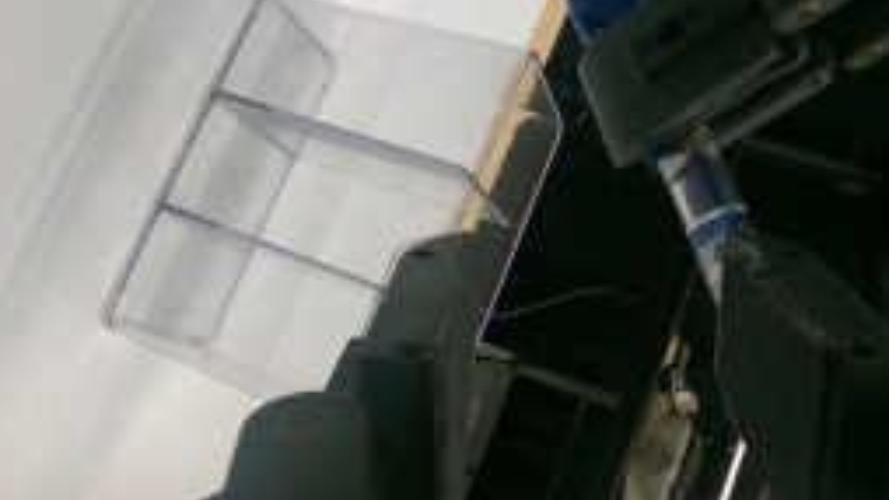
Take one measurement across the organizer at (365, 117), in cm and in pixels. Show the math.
Physical span ≈ 12.2 cm
Opposite edges: (255, 392), (425, 31)
Span in the image = sqrt((425 - 255)^2 + (392 - 31)^2) = 399 px
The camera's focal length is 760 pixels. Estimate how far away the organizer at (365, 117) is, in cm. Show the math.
Depth = focal length * physical span / span in the image = 760 * 12.2 / 399 = 23.2 cm
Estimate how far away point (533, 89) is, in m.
0.252
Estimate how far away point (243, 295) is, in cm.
23.0
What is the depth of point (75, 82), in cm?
20.5
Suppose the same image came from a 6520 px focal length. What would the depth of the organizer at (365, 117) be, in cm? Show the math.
Depth = focal length * physical span / span in the image = 6520 * 12.2 / 399 = 199.4 cm
